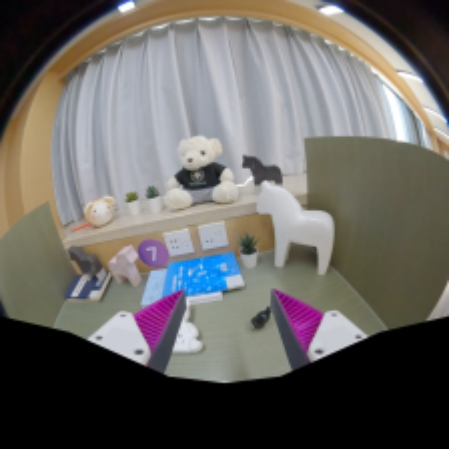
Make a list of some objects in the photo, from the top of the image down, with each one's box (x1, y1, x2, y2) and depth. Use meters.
round plush toy: [164, 136, 239, 210]; 0.579 m
black horse figurine: [243, 156, 283, 184]; 0.592 m
white horse figurine: [257, 180, 335, 275]; 0.452 m
green potted plant: [146, 186, 162, 212]; 0.602 m
green potted plant: [124, 192, 140, 214]; 0.633 m
round plush toy: [72, 196, 116, 233]; 0.549 m
green potted plant: [239, 233, 259, 269]; 0.550 m
purple round sign: [138, 239, 168, 267]; 0.571 m
dark gray figurine: [68, 247, 102, 277]; 0.481 m
blue book: [162, 253, 245, 297]; 0.516 m
blue book: [140, 269, 166, 307]; 0.511 m
white plush toy: [172, 299, 202, 353]; 0.309 m
small black object: [251, 307, 271, 329]; 0.336 m

